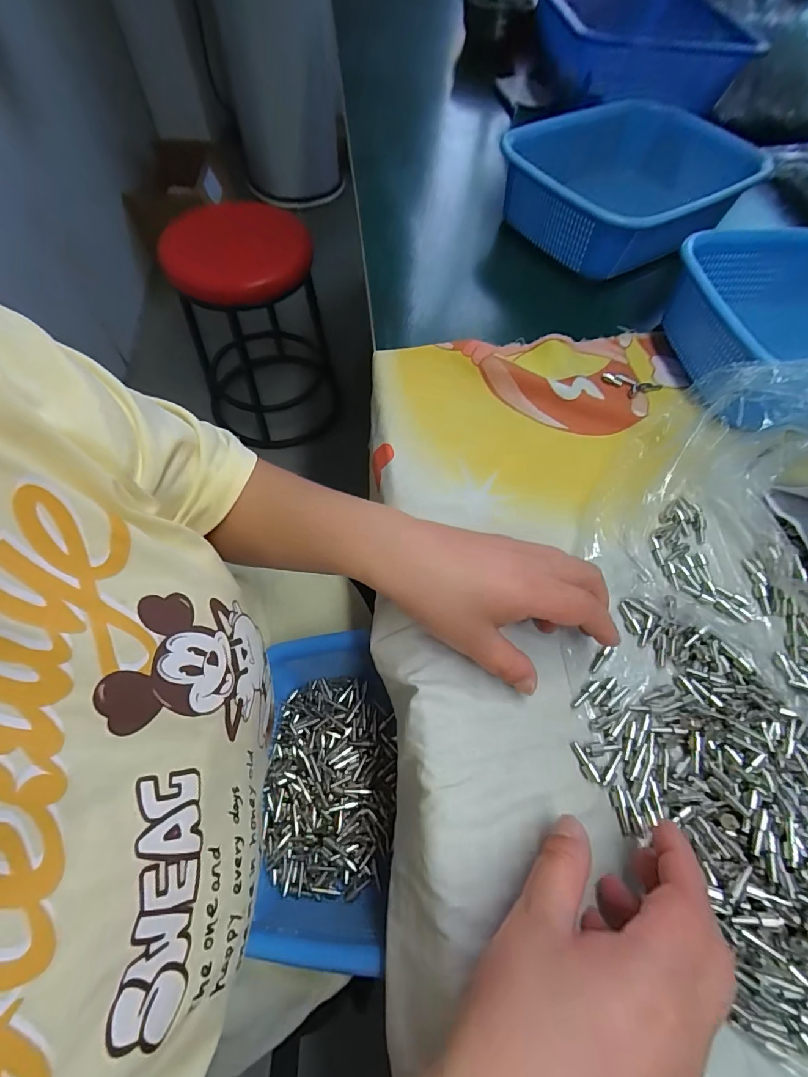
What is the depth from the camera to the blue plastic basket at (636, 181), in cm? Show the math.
Edges: (503, 218), (761, 150)
Actual size across the line of sight ~ 30.1 cm
Apparent size = sqrt((761 - 503)**2 + (218 - 150)**2) = 267 px
Focal length ~ 440 px
Depth = focal length * actual size / apparent size = 440 * 30.1 / 267 = 49.6 cm
